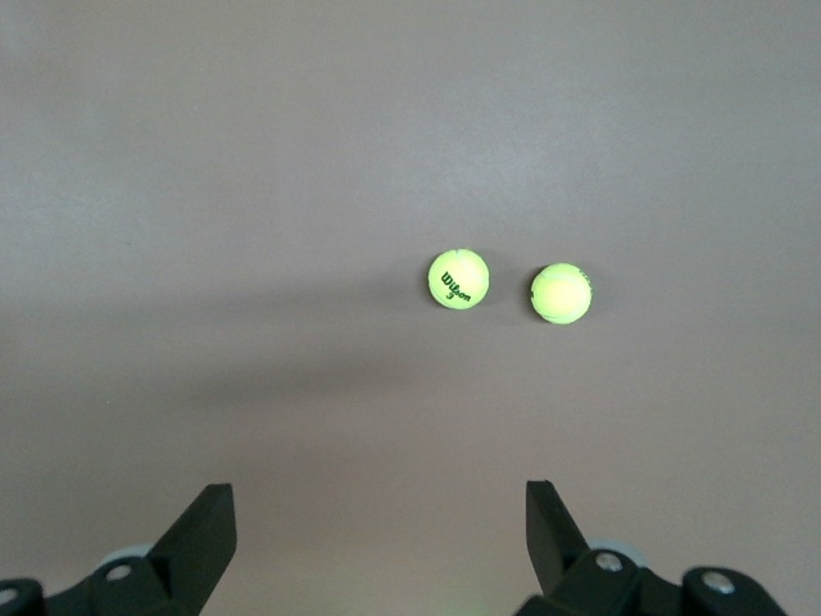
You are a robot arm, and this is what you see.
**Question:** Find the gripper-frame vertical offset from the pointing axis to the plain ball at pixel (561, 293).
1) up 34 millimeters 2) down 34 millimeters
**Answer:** 1)

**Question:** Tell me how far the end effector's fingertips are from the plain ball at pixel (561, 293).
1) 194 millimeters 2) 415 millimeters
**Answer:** 2)

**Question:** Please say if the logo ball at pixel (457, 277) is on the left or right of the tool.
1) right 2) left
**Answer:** 1)

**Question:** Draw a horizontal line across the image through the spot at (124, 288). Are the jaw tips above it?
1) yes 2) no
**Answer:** 2)

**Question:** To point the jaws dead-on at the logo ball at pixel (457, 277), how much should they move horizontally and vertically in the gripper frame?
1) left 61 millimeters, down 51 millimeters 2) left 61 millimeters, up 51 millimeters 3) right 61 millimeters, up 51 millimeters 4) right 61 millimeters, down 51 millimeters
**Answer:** 3)

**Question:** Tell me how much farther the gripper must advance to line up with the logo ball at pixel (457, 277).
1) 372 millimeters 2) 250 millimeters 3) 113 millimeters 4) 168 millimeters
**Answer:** 1)

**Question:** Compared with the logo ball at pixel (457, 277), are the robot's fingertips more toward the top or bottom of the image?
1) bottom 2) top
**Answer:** 1)

